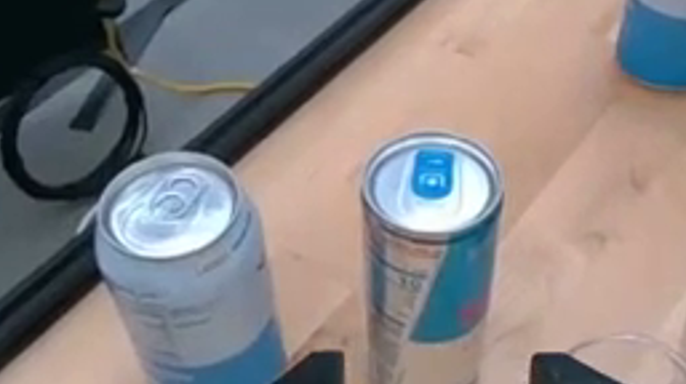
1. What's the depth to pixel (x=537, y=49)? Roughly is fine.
58 centimetres
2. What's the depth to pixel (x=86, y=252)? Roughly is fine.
46 centimetres
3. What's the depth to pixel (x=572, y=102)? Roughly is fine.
54 centimetres
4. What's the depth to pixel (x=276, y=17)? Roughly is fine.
211 centimetres
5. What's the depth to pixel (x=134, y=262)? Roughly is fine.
32 centimetres
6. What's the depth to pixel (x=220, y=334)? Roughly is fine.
34 centimetres
